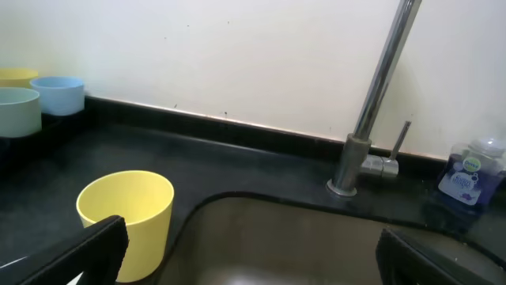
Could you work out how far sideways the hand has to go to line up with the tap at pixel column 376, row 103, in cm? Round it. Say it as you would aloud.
right seventeen centimetres
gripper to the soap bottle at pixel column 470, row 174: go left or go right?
right
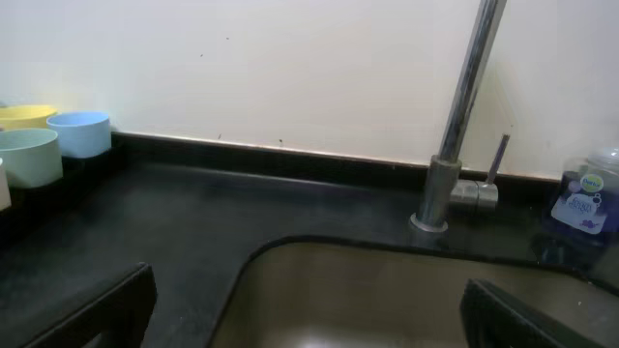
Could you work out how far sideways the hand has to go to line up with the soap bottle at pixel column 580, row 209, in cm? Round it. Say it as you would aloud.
right thirty-three centimetres
